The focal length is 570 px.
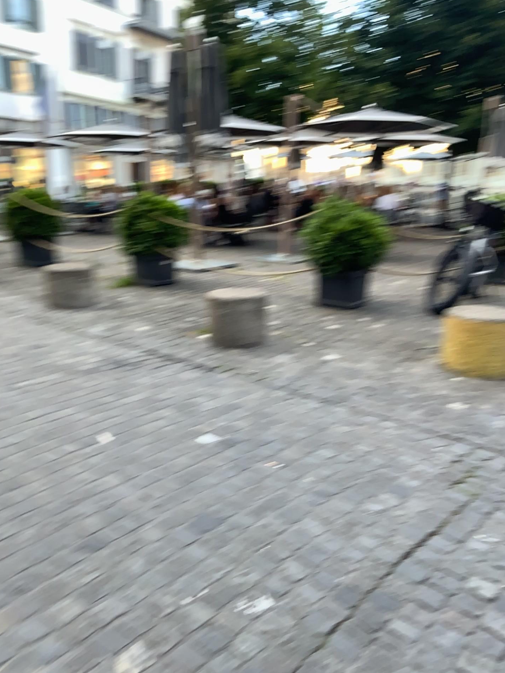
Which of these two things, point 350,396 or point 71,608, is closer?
point 71,608

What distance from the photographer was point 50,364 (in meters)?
4.02

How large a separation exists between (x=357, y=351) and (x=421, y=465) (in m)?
1.77

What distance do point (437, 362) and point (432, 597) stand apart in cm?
253

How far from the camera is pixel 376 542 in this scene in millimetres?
2067

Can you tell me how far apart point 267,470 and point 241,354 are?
74.0 inches

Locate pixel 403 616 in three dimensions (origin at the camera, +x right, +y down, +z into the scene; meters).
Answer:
(0.45, 0.84, 1.71)

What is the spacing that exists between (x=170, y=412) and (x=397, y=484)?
139 centimetres

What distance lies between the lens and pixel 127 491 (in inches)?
93.6

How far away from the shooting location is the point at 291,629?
64.9 inches

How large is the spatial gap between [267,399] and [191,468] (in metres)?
1.05

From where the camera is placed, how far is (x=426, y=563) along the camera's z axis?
6.37 feet

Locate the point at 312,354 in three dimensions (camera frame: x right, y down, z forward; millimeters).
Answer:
(459, 136, 4305)

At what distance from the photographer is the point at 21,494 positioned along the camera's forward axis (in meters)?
2.38

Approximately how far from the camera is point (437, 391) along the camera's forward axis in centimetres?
358

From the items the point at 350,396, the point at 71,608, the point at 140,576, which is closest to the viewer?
the point at 71,608

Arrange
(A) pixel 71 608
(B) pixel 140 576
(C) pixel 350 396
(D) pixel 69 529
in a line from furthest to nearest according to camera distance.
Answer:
1. (C) pixel 350 396
2. (D) pixel 69 529
3. (B) pixel 140 576
4. (A) pixel 71 608

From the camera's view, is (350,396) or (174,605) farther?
(350,396)

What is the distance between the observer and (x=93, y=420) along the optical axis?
10.2 ft

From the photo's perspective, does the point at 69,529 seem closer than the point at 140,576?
No

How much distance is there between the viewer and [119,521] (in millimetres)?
2171

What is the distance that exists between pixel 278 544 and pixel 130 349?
282 centimetres

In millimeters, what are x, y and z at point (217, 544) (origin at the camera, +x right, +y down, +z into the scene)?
(-125, 747, 2036)
